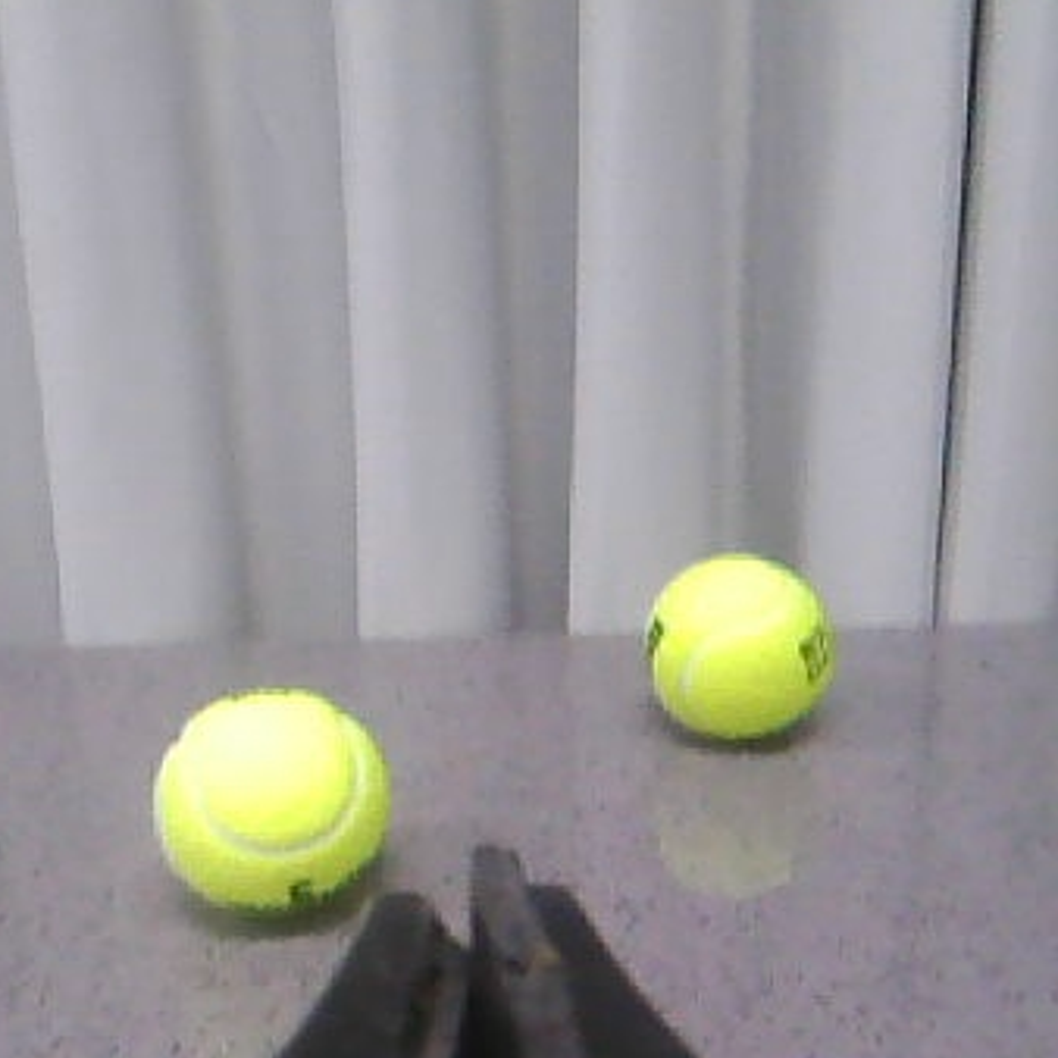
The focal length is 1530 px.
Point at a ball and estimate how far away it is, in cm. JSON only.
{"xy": [277, 780], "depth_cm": 42.7}
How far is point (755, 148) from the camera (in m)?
0.641
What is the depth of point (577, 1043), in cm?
9.2
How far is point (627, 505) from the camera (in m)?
0.673
